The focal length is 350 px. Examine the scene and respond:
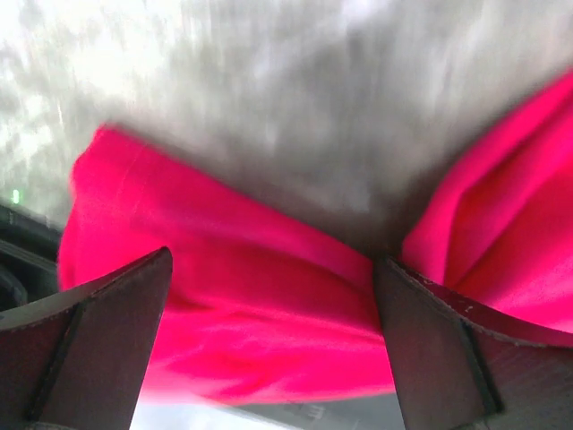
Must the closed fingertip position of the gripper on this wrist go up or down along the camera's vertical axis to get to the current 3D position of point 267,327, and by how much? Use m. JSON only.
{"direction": "down", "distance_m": 0.030}

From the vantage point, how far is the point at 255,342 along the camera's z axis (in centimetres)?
16.1

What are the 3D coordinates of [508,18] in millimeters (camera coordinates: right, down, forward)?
(62, -55, 96)

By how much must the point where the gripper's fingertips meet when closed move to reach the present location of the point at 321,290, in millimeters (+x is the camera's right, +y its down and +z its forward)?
(21, 13, -5)

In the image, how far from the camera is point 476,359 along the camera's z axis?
68 millimetres

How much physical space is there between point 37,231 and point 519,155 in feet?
0.685

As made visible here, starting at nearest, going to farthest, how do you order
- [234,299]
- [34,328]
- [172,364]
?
[34,328] → [234,299] → [172,364]

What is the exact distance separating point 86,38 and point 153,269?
0.079m

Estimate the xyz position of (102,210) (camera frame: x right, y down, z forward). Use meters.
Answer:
(-0.073, -0.003, 0.139)

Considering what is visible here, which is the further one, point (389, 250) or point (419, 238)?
point (389, 250)

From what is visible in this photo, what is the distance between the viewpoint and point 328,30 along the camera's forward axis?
0.101 meters

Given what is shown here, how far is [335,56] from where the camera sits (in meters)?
0.106

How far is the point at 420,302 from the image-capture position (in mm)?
97

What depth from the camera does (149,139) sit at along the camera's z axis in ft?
0.429

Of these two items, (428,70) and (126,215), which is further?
(126,215)

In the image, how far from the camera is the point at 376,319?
145mm

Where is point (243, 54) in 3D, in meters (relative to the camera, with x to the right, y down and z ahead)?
(-0.013, -0.050, 0.108)

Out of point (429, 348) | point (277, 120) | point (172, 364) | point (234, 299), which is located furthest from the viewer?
point (172, 364)

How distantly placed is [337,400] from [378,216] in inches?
7.05

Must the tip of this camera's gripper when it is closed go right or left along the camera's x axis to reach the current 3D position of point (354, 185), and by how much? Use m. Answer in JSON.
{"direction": "right", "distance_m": 0.033}

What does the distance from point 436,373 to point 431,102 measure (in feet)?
0.265

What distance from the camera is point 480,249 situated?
130 mm

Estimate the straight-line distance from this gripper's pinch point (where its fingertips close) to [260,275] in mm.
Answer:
9

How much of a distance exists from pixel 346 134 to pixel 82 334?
9.9 centimetres

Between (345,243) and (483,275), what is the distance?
5.6cm

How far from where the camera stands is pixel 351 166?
13.1cm

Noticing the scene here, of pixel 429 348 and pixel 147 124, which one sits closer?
pixel 429 348
